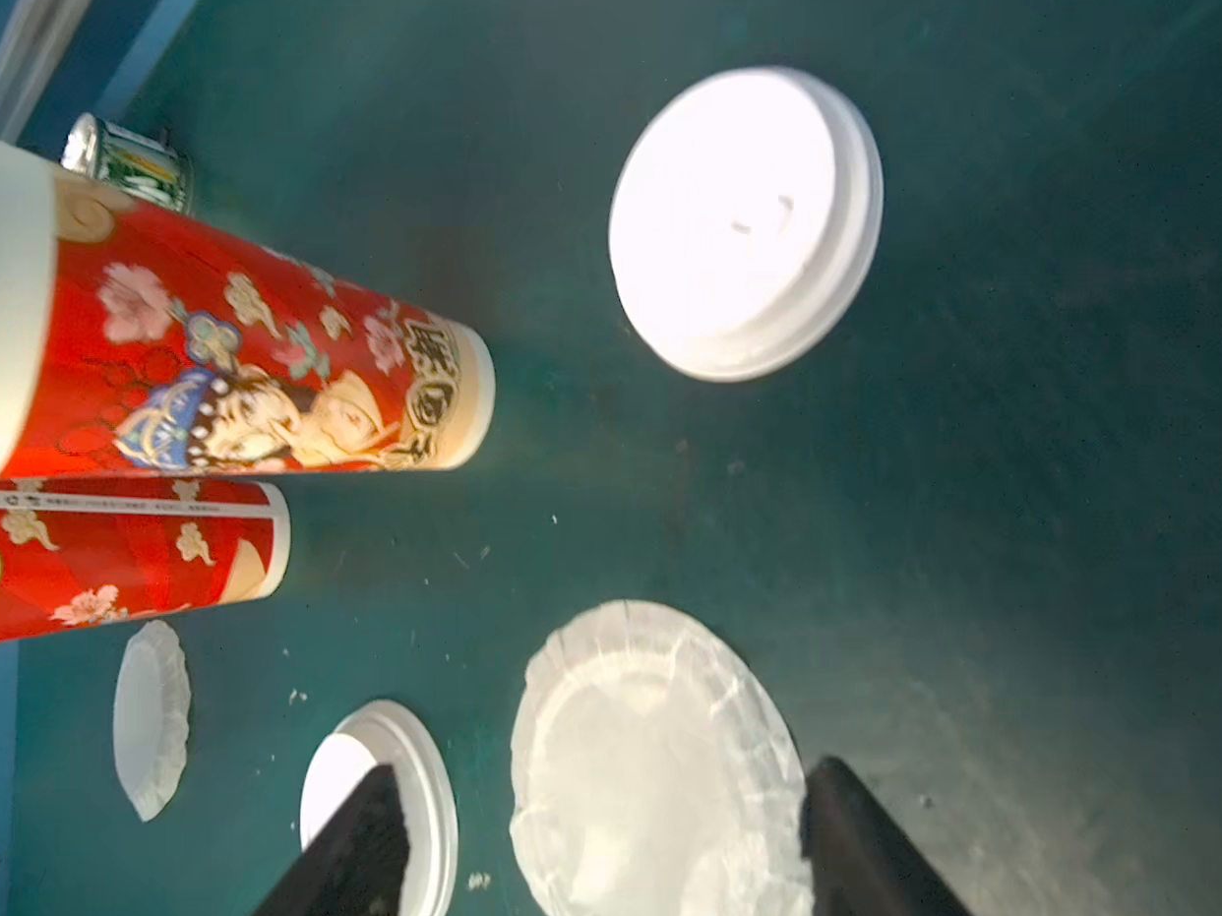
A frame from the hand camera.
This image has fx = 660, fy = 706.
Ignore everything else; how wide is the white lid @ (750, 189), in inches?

My estimate is 3.4 inches.

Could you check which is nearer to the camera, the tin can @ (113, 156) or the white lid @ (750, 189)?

The white lid is nearer the lens.

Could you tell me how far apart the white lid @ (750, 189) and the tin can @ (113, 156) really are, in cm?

approx 48.2 centimeters

